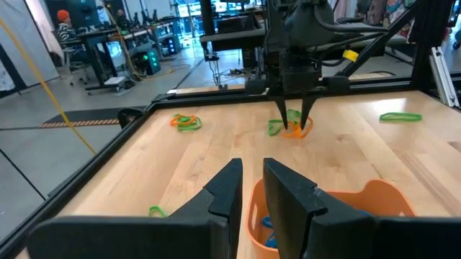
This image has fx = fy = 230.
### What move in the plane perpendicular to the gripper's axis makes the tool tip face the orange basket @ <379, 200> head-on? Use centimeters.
right 15.4 cm, down 10.5 cm

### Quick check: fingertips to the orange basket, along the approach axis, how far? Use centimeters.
12.0 cm

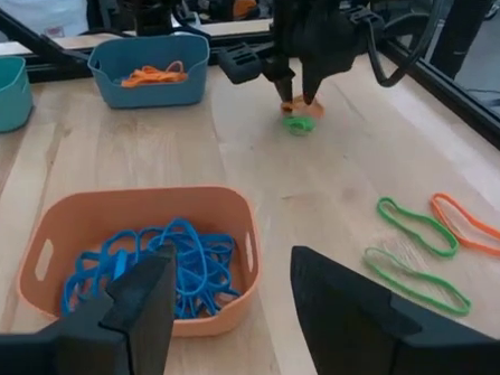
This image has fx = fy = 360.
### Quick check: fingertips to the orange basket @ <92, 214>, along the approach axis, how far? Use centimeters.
17.3 cm

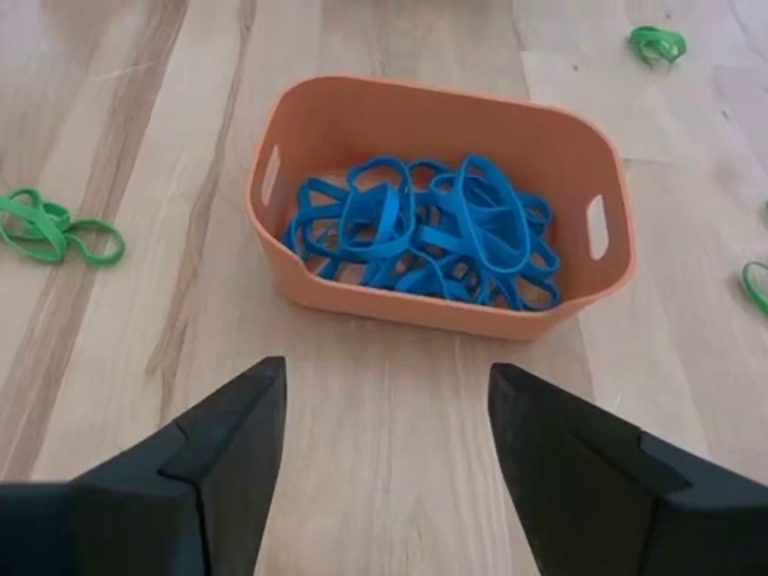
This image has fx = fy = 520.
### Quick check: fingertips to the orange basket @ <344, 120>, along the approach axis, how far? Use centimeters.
17.4 cm

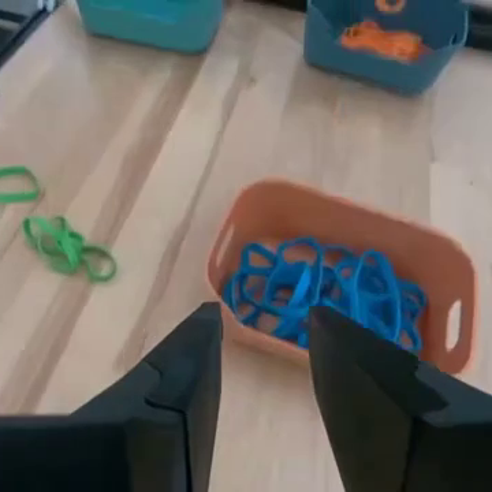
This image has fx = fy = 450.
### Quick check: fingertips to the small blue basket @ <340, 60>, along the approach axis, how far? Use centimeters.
39.0 cm

